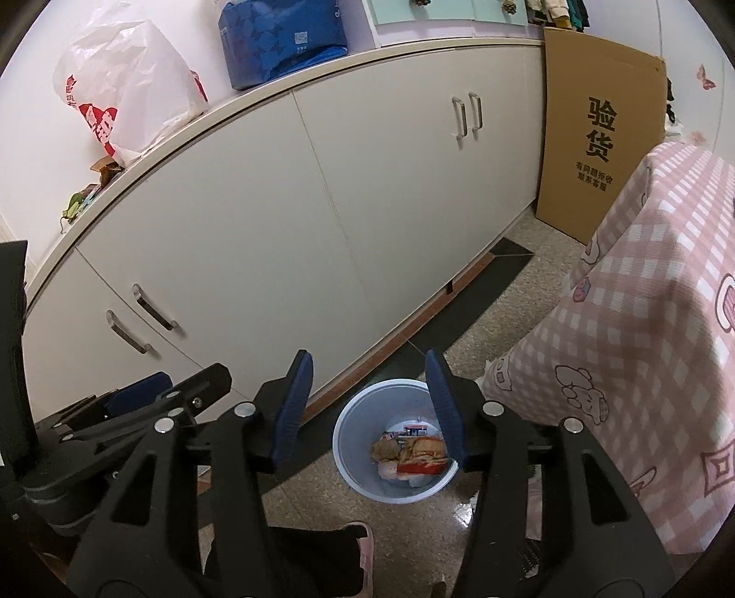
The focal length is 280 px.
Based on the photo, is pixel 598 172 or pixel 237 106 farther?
pixel 598 172

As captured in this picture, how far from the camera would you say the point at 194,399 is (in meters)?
0.110

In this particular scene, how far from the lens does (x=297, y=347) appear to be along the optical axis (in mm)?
609

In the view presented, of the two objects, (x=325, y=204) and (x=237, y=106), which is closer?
(x=237, y=106)

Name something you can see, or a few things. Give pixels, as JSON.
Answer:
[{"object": "pink slipper", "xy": [365, 548]}, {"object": "pink checked cloth", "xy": [653, 350]}]

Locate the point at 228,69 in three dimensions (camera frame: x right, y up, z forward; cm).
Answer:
(-36.8, 55.7, 51.0)

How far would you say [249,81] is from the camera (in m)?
0.471

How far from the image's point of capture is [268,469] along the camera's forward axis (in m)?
0.061

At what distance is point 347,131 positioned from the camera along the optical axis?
1.374ft

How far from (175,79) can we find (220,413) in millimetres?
702

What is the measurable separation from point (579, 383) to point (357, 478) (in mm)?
443

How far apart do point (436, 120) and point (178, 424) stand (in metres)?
0.628

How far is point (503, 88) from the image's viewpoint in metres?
0.580

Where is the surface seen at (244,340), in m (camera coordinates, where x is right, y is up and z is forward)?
(-0.243, -0.110, 0.503)

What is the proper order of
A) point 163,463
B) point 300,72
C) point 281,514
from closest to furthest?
point 163,463
point 300,72
point 281,514

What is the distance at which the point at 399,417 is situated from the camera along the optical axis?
2.211ft

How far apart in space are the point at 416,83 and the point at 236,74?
437mm

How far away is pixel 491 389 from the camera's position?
38.3 cm
